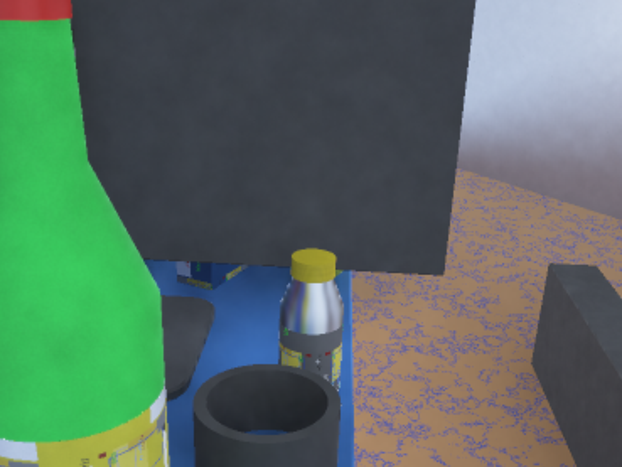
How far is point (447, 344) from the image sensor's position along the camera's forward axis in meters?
2.667

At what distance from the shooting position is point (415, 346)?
2.647 metres

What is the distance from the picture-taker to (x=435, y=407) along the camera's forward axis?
2286 millimetres

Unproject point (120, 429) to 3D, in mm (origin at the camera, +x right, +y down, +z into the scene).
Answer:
(-68, 70, 273)

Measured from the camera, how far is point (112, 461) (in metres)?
0.274

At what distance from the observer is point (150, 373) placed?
28.2 centimetres

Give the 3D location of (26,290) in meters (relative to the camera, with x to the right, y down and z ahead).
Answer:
(-0.091, 0.019, 0.251)

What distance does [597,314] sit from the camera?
2.080 m

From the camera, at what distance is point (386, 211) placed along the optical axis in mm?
581

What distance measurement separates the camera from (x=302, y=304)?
516mm

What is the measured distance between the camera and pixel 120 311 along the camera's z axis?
264 millimetres
